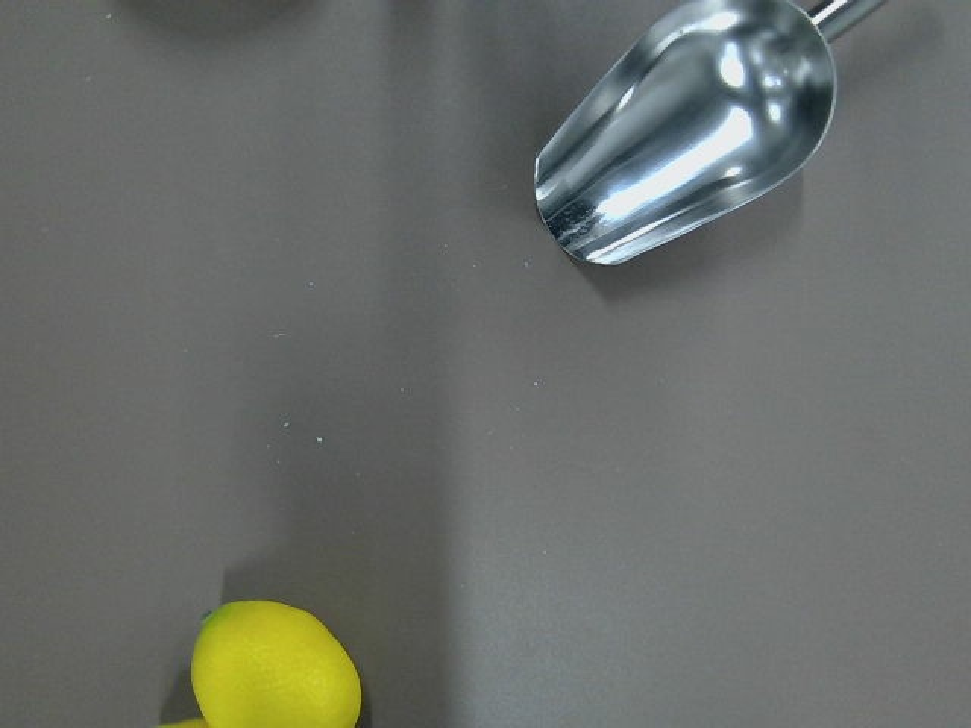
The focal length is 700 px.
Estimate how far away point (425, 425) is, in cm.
36.9
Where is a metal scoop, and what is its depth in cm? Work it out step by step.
Pixel: (691, 128)
Endpoints: (639, 41), (780, 182)
Apparent size = √((780 - 639)² + (182 - 41)²) = 199 px
Actual size ≈ 9.6 cm
Distance = focal length · actual size / apparent size = 700 · 9.6 / 199 = 33.8 cm
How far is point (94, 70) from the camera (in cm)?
38.7
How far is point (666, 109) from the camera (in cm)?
34.1
